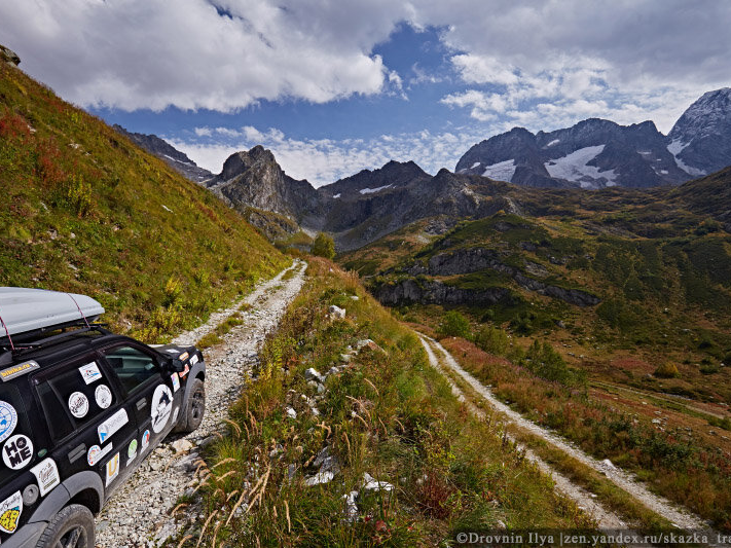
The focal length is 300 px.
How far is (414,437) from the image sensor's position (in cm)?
592

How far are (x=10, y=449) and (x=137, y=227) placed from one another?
13819 millimetres

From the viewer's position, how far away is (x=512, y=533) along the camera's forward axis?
434 cm

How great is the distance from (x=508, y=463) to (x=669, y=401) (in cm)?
4957

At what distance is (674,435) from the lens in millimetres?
15254

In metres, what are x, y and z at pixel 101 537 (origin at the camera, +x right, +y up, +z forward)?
(-3.42, -3.39, 3.67)

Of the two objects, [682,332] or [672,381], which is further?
[682,332]

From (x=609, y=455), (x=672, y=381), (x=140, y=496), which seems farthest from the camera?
(x=672, y=381)

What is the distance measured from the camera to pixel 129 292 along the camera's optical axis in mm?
10323

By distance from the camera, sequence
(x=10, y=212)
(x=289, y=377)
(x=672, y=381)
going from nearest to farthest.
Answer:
1. (x=289, y=377)
2. (x=10, y=212)
3. (x=672, y=381)

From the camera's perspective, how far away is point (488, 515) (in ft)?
13.7

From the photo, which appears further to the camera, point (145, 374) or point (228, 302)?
point (228, 302)

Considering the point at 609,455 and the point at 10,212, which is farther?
the point at 609,455

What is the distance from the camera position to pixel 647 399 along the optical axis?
1526 inches

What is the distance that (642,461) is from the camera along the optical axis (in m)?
11.3

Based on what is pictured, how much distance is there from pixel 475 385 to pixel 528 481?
1560 centimetres

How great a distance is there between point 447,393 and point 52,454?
9.57 metres

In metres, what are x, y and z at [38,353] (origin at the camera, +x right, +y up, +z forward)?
(-3.93, -0.95, 3.37)

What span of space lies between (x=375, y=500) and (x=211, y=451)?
3.27 m

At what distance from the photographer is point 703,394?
149ft

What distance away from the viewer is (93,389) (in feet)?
12.3

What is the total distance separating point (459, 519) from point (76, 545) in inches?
175

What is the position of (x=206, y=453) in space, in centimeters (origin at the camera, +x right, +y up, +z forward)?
(-283, -317, 513)
